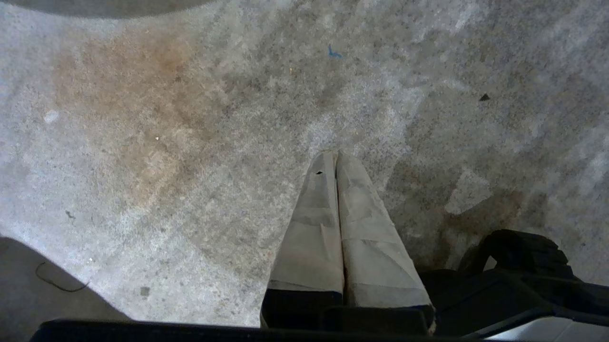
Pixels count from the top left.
### Along the camera's optical axis, how much farther is pixel (239,268) than pixel (560,300)? Round it.
24cm

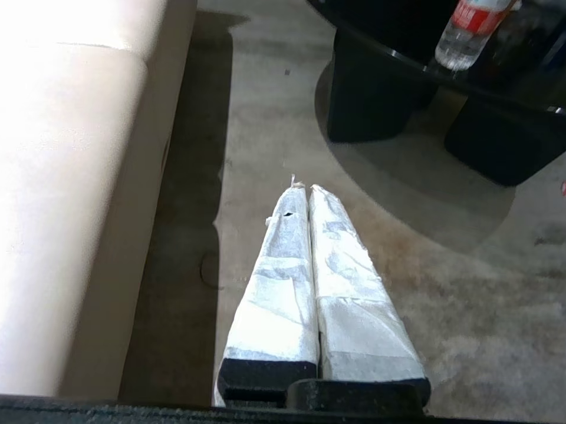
### Along the camera's optical axis, how much farther is pixel (374,73) than pixel (160,271)? Round it.
13cm

